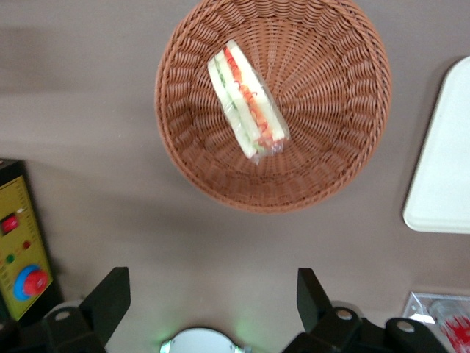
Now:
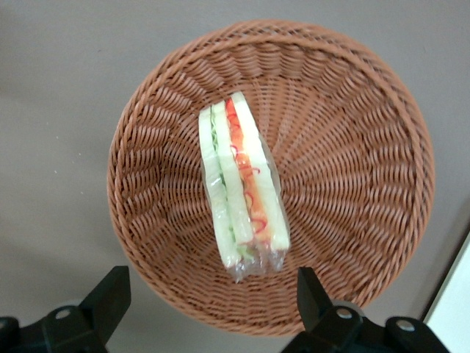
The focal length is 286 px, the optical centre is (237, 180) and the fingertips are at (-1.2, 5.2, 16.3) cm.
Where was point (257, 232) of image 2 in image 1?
[263, 132]
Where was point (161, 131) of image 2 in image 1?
[184, 85]
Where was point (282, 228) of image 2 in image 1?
[278, 125]
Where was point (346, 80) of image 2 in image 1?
[308, 7]
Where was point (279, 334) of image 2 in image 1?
[302, 207]
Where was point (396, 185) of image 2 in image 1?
[364, 78]
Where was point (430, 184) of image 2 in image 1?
[387, 72]
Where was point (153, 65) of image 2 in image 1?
[164, 36]
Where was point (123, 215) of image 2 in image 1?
[175, 151]
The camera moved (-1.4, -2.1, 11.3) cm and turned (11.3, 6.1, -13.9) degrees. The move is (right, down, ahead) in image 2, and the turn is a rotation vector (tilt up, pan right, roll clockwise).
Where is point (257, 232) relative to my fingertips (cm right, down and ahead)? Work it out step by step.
Match in image 1: (263, 132)
Lens distortion: small
With the camera's turn undone = (263, 132) rotated by (-11.3, -6.1, 13.9) degrees = (236, 192)
Disparity in y = 192 - 232 = -40 px
Pixels from centre = 192 - 180 = 12 px
Depth = (focal length · move down - pixels from centre · move ahead) / disparity = (286 · (-2.1) - 12 · 11.3) / (-40) = (-600.6 - 135.6) / (-40) = -736.2 / (-40) = 18.4 cm
Right of the camera = (x - centre x) · depth / focal length = (257 - 237) · 18.4 / 286 = 1.3 cm
Down from the camera = (y - centre y) · depth / focal length = (232 - 180) · 18.4 / 286 = 3.3 cm
Offset = (right, down, depth) - fingertips = (1.3, 3.3, 18.4) - (-1.2, 5.2, 16.3) = (2.5, -1.9, 2.1) cm
Would the fingertips close on that exact spot? no
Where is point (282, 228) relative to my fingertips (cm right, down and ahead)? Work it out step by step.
Match in image 1: (278, 125)
Lens distortion: small
With the camera's turn undone = (278, 125) rotated by (-11.3, -6.1, 13.9) degrees = (252, 189)
Disparity in y = 189 - 228 = -39 px
Pixels from centre = 189 - 180 = 9 px
Depth = (focal length · move down - pixels from centre · move ahead) / disparity = (286 · (-2.1) - 9 · 11.3) / (-39) = (-600.6 - 101.7) / (-39) = -702.3 / (-39) = 18.0 cm
Right of the camera = (x - centre x) · depth / focal length = (282 - 237) · 18.0 / 286 = 2.8 cm
Down from the camera = (y - centre y) · depth / focal length = (228 - 180) · 18.0 / 286 = 3.0 cm
Offset = (right, down, depth) - fingertips = (2.8, 3.0, 18.0) - (-1.2, 5.2, 16.3) = (4.0, -2.2, 1.7) cm
Would the fingertips close on that exact spot? no
